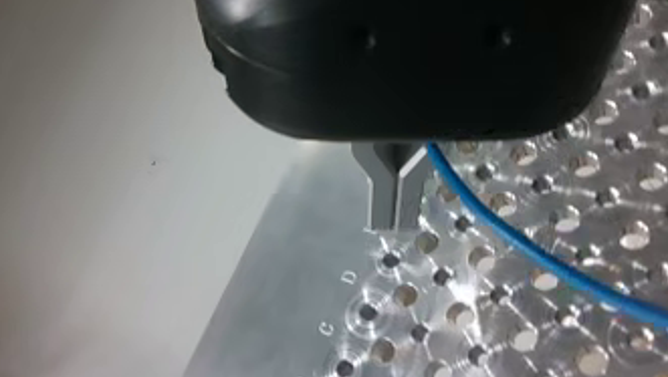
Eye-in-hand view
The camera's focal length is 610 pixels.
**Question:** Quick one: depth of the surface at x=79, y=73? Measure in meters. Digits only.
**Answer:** 1.619

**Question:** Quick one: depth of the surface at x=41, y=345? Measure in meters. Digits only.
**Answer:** 1.252

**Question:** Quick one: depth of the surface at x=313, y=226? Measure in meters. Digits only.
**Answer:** 0.235

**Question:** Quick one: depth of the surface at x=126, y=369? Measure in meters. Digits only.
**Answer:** 1.145

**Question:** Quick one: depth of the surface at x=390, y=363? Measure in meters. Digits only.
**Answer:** 0.198

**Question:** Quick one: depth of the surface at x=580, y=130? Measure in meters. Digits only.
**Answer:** 0.205

